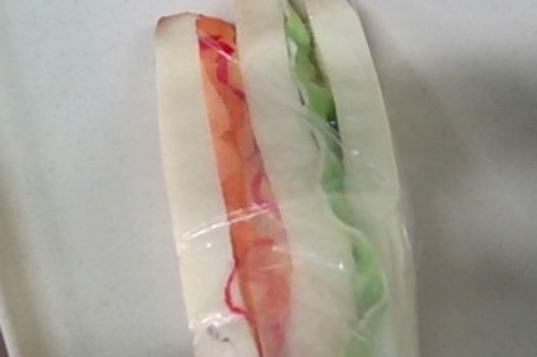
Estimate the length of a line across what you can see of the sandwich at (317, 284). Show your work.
Actual size ≈ 4.2 cm
Opposite edges: (185, 304), (413, 270)
Apparent size = sqrt((413 - 185)^2 + (304 - 270)^2) = 231 px
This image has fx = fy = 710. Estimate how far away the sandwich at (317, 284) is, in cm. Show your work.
Depth = focal length * actual size / apparent size = 710 * 4.2 / 231 = 12.9 cm
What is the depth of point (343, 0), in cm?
16.7
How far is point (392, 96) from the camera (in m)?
0.19
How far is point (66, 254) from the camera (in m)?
0.20
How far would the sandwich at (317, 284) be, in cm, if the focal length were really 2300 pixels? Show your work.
Depth = focal length * actual size / apparent size = 2300 * 4.2 / 231 = 41.8 cm
